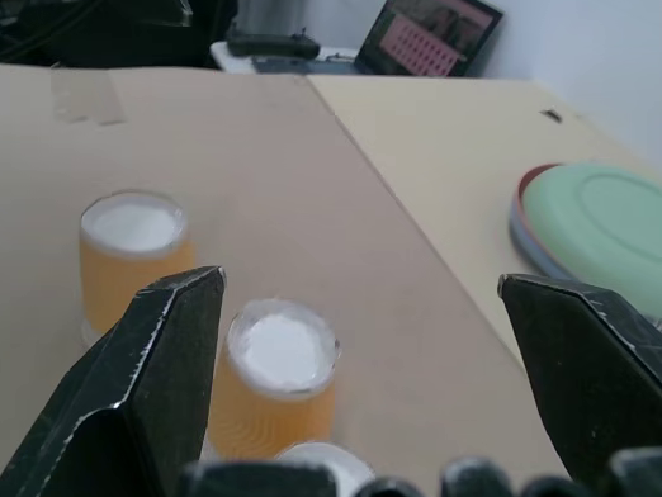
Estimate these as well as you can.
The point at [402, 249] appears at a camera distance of 0.444 m.
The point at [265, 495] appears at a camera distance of 0.045 m.
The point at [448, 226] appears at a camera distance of 0.485 m.
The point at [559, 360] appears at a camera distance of 0.080 m.
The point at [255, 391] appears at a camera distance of 0.220 m.
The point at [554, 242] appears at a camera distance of 0.415 m.
